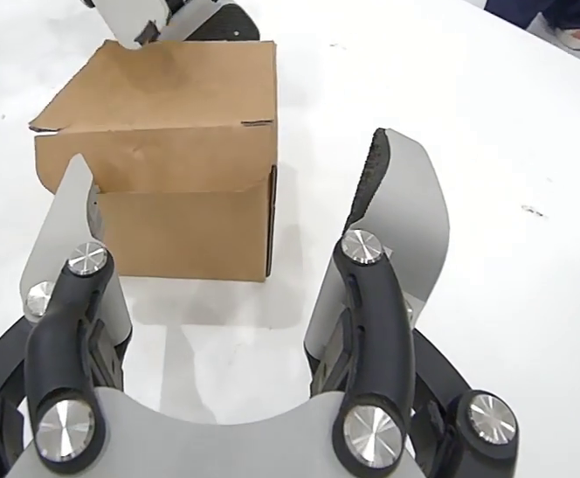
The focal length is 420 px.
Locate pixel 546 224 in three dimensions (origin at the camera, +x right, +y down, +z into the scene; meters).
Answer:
(0.129, -0.006, 0.234)

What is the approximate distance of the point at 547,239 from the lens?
22.9 cm

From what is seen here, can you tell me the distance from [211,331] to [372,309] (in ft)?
0.428

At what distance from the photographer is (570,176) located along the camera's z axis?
0.251 metres

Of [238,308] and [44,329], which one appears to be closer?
[44,329]

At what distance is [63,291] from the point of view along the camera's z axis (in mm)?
83

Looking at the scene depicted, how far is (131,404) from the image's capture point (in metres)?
0.066

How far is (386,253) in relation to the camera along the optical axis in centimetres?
9.2

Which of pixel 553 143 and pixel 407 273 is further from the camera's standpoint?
pixel 553 143

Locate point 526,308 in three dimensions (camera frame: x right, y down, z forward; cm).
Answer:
(10.3, 3.1, 21.0)

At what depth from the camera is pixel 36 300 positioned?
0.085m

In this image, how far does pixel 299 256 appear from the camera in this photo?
21.7 cm

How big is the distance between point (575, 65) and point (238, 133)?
0.956 feet

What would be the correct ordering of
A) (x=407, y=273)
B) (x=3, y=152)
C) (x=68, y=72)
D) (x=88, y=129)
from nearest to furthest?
(x=407, y=273)
(x=88, y=129)
(x=3, y=152)
(x=68, y=72)

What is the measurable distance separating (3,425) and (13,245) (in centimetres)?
17.1

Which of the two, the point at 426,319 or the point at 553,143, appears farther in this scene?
the point at 553,143

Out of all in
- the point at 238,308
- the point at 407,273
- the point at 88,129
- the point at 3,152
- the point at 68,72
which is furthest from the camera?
the point at 68,72

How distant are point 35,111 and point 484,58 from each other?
1.080ft

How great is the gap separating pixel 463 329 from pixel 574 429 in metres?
0.051

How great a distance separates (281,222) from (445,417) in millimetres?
153

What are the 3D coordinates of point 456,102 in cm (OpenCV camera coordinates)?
(10.6, -8.7, 28.1)

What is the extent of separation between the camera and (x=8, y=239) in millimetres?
212

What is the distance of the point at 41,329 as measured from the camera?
75 mm
